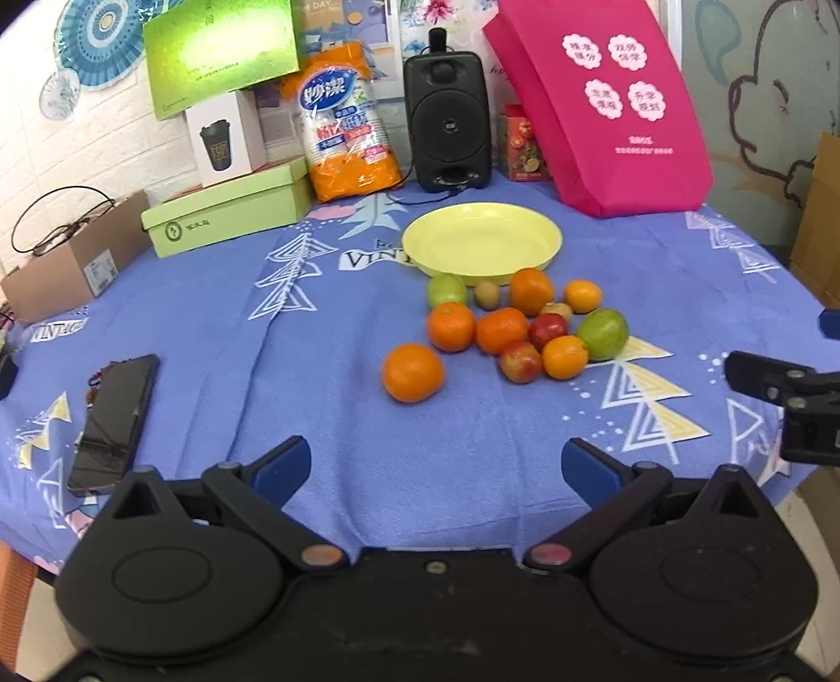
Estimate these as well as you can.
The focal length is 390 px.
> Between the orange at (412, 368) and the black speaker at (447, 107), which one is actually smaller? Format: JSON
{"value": "orange"}
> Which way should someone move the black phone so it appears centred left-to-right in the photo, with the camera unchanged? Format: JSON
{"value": "right"}
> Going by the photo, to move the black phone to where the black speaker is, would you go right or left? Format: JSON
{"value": "right"}
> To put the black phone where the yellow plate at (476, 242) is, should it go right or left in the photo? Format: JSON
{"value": "right"}
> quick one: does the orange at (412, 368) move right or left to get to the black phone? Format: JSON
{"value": "left"}
